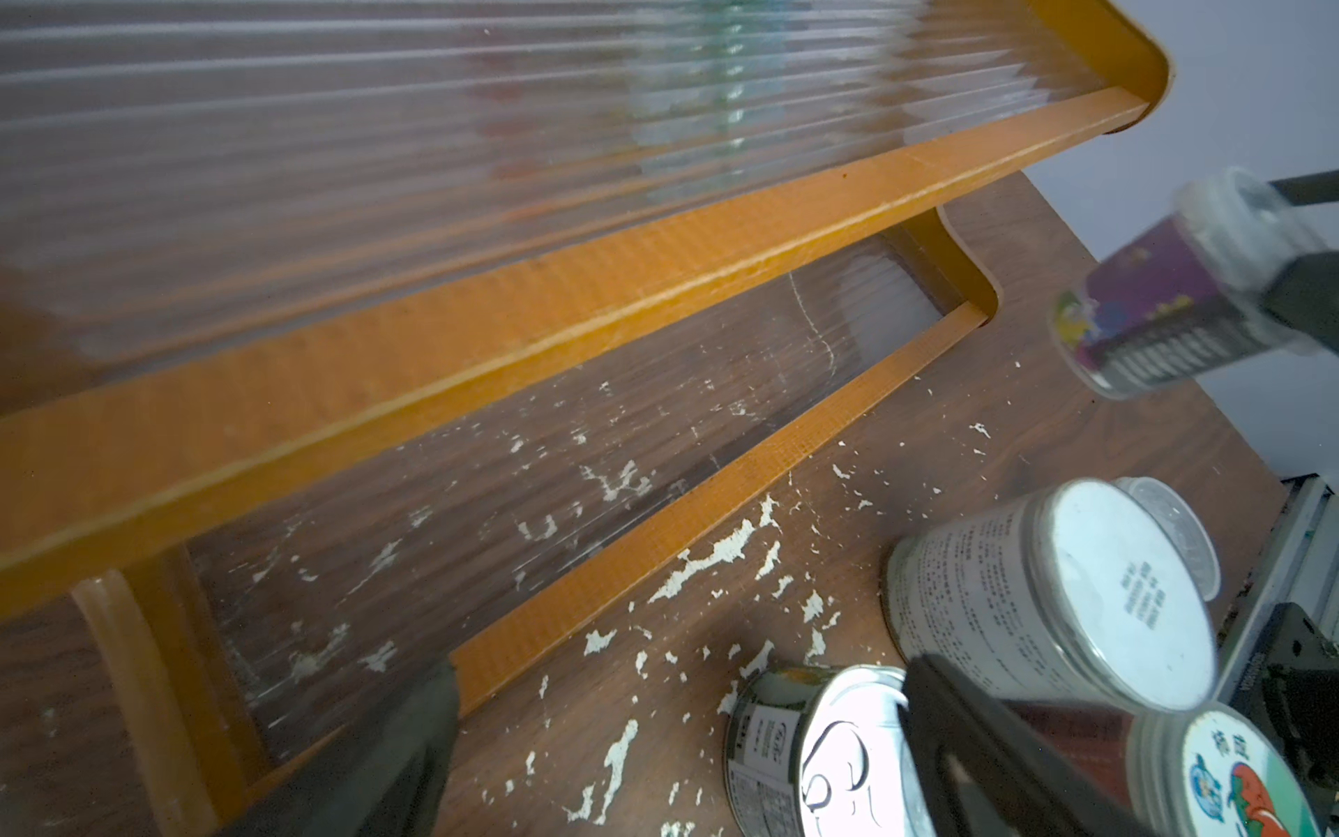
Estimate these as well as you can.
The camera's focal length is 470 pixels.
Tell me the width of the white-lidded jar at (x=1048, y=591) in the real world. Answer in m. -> It's about 0.084 metres across.
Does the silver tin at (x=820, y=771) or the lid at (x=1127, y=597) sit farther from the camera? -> The lid is the farther one.
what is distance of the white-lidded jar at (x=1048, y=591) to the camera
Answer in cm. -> 18.3 centimetres.
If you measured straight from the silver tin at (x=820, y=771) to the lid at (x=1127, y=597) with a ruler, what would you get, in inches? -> Roughly 5.5 inches.
